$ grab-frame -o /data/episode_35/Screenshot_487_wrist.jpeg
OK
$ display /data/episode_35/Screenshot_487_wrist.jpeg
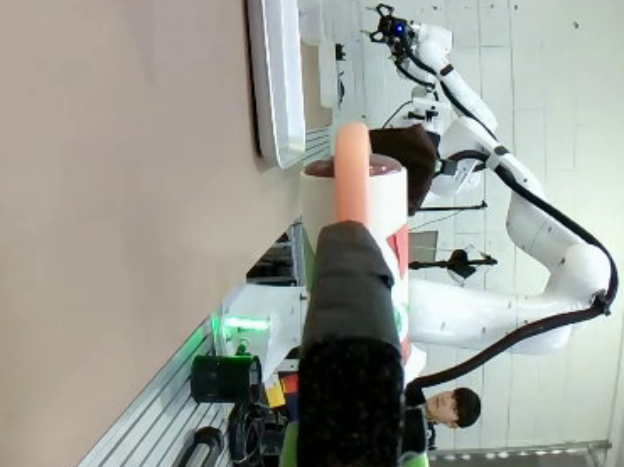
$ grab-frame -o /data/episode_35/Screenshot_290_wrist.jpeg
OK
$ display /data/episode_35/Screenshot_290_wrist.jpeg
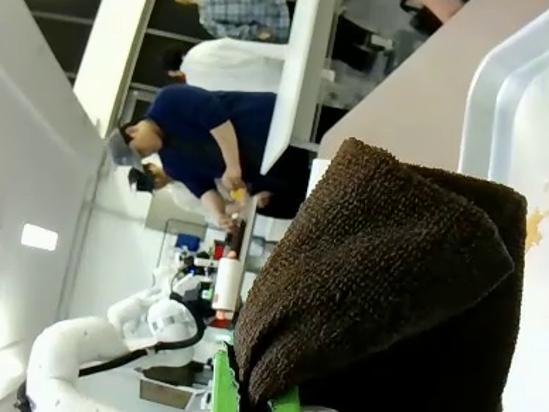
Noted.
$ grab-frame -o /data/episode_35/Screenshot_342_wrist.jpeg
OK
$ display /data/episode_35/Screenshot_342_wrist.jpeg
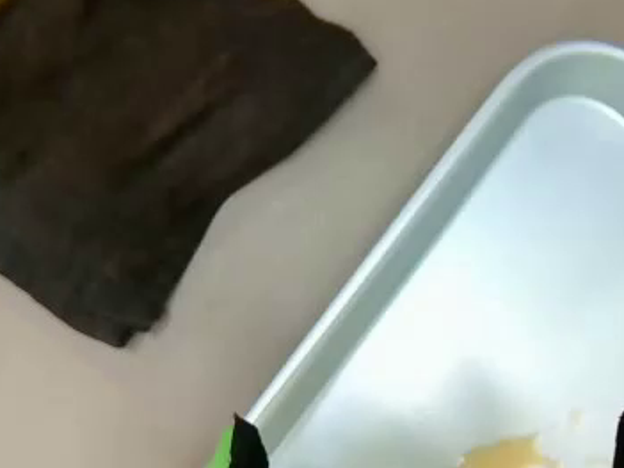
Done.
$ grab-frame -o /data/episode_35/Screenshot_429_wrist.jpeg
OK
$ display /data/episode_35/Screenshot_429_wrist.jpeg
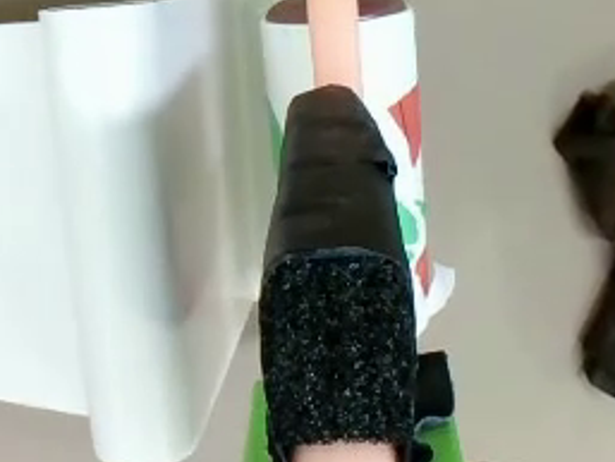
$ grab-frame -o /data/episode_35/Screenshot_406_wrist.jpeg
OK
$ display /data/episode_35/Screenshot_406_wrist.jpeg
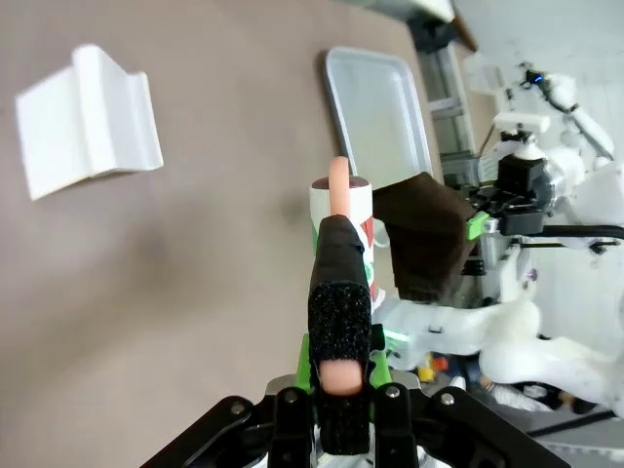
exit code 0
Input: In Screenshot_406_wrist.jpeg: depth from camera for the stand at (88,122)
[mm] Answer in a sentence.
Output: From the lens, the stand at (88,122) is about 230 mm away.
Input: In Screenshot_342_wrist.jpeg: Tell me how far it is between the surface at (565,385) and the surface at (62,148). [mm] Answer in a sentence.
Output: Measured point to point, the surface at (565,385) and the surface at (62,148) are 222 mm apart.
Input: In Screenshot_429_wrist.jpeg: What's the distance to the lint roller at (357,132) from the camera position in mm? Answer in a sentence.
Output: From the lens, the lint roller at (357,132) is about 147 mm away.
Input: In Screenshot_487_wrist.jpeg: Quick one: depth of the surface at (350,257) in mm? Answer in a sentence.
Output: The surface at (350,257) is at a depth of 140 mm.
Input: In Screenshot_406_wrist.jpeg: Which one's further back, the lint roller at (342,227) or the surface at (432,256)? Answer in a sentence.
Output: As for the lint roller at (342,227) and the surface at (432,256), the farther away is the surface at (432,256).
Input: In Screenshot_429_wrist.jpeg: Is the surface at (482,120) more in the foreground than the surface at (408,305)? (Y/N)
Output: N
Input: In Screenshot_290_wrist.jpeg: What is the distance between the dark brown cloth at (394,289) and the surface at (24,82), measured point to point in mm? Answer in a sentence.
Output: A straight line from the dark brown cloth at (394,289) to the surface at (24,82) would be 3731 mm long.
